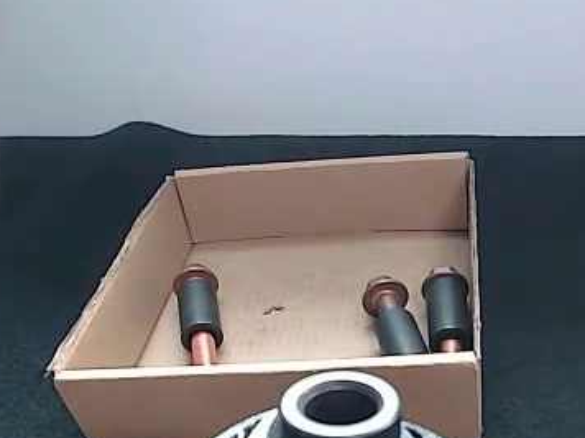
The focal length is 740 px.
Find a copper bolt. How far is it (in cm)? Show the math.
Location: (385, 291)
Edge pixels: (362, 300), (405, 286)
Size in pixels = sqrt((405 - 362)^2 + (300 - 286)^2) = 45 px
True size ≈ 2.0 cm
Depth = focal length * true size / size in pixels = 740 * 2.0 / 45 = 32.9 cm
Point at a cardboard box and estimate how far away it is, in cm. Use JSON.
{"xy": [293, 237], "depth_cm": 39.3}
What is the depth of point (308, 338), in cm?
33.9
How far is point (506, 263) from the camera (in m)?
0.374
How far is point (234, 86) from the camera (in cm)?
49.1
